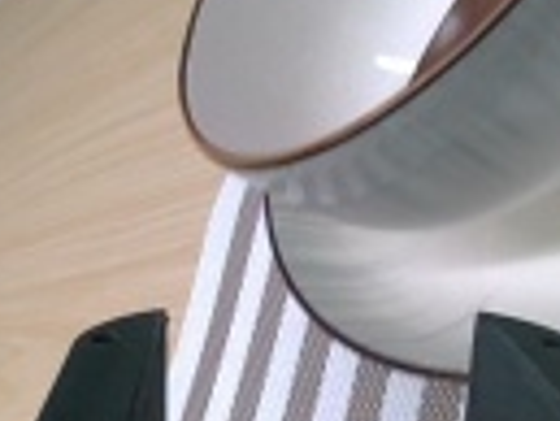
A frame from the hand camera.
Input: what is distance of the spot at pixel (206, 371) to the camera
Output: 280 mm
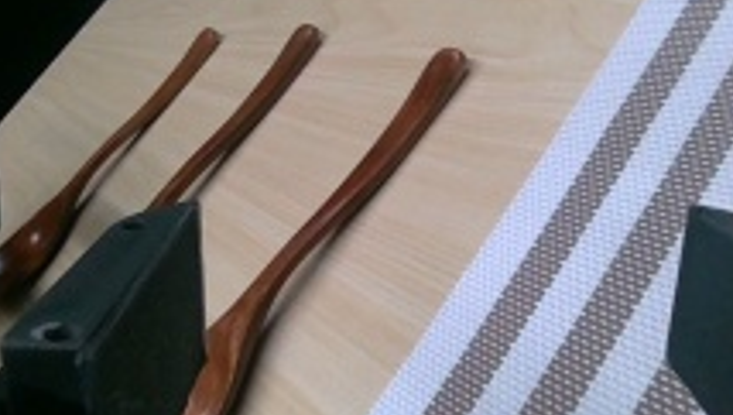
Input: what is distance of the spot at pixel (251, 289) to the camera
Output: 230 mm
